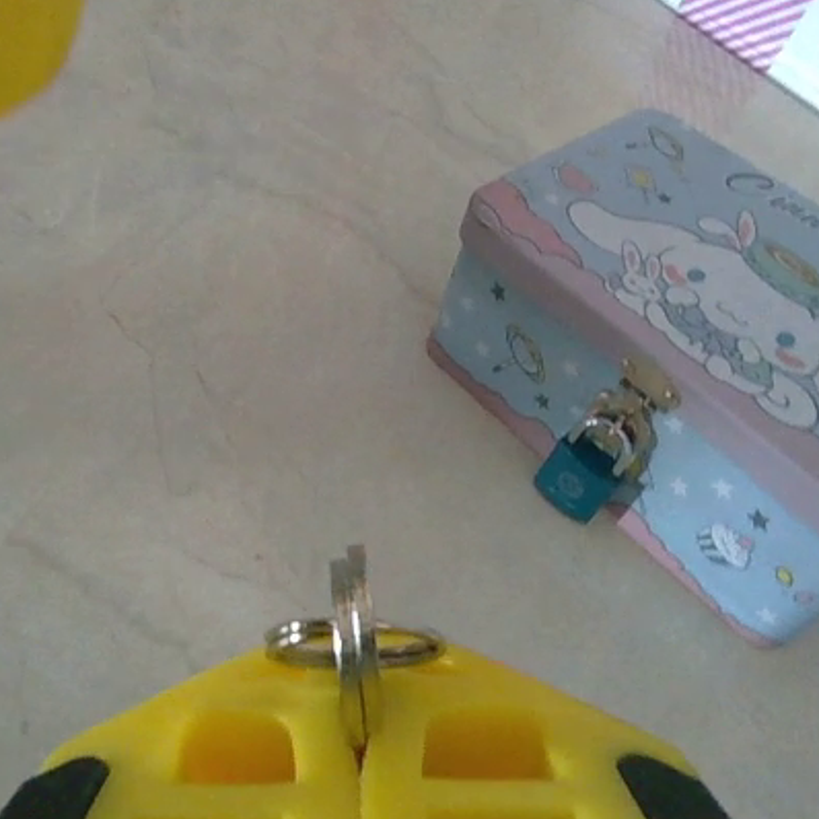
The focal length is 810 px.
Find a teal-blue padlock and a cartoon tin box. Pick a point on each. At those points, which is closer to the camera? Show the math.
Teal-blue padlock: at (599, 457), depth ≈ 27.4 cm
Cartoon tin box: at (782, 406), depth ≈ 23.8 cm
Depths: 23.8 < 27.4
Answer: cartoon tin box
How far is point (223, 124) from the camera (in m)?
0.407
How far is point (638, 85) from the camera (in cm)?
50.8
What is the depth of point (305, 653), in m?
0.082
